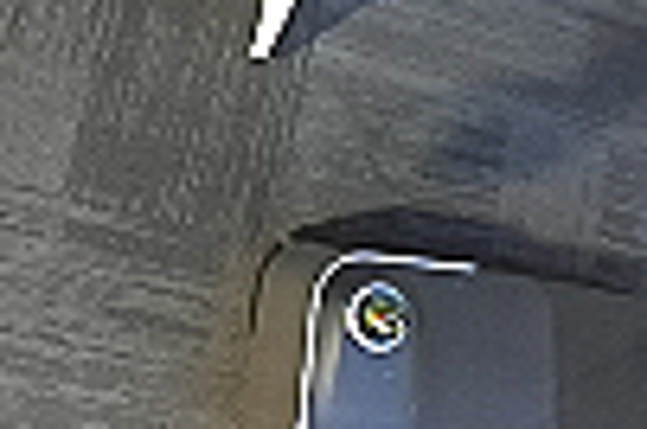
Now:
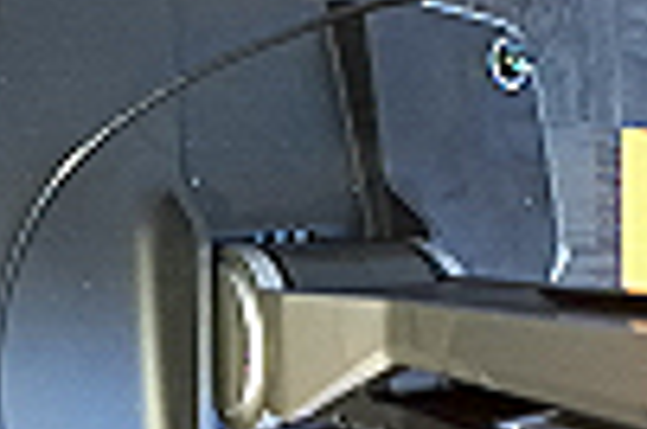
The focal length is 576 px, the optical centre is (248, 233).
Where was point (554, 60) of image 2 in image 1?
out of view
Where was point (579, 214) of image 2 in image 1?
out of view
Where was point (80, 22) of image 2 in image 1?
[482, 349]
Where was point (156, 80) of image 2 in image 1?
[538, 403]
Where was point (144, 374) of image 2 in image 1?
out of view
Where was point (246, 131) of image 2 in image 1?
out of view
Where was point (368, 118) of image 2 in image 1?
out of view
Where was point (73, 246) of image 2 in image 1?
out of view
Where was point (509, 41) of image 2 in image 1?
out of view
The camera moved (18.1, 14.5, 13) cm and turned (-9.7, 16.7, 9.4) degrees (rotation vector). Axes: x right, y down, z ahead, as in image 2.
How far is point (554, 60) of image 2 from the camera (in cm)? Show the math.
Same point in image 1: out of view, so can't triangulate
Depth ≈ 106.1 cm
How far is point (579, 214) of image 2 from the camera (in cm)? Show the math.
Same point in image 1: out of view, so can't triangulate
Depth ≈ 108.6 cm
